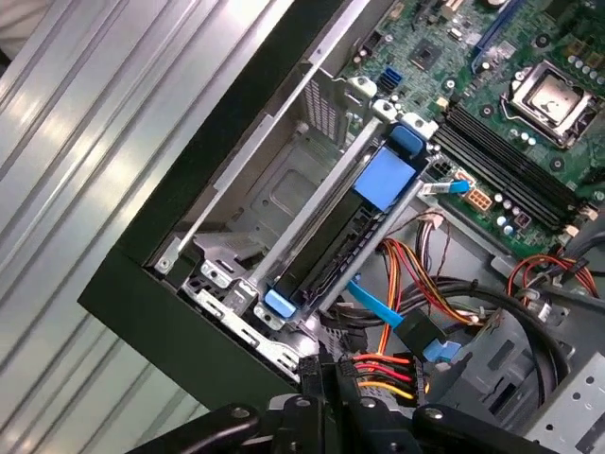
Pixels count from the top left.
Nearer to camera: the disk located at [326, 248], or point [250, 413]? -> Point [250, 413]
From the camera, how far is point [257, 187]? Write numbers in words. -> Thirty-five centimetres
Looking at this photo, would you say point [147, 72] is nearer to the camera than point [339, 348]? -> No
camera distance: point [221, 362] less than point [168, 131]? -> Yes
